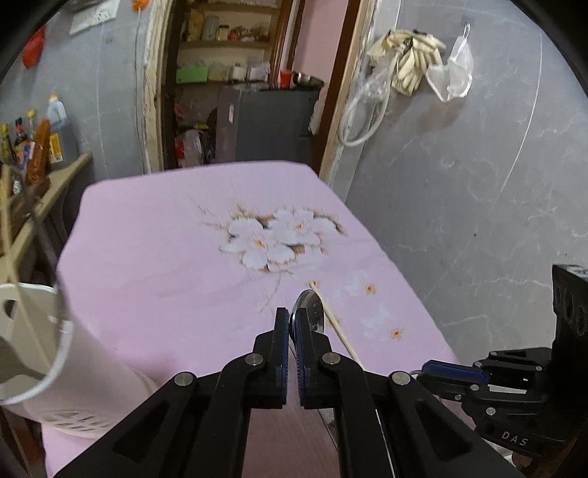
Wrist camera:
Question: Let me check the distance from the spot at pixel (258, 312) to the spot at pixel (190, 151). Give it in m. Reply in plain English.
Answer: I'd say 1.560 metres.

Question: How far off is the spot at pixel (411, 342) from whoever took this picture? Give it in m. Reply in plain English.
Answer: About 0.213 metres.

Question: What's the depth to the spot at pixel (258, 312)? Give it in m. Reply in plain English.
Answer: It's 0.217 metres away.

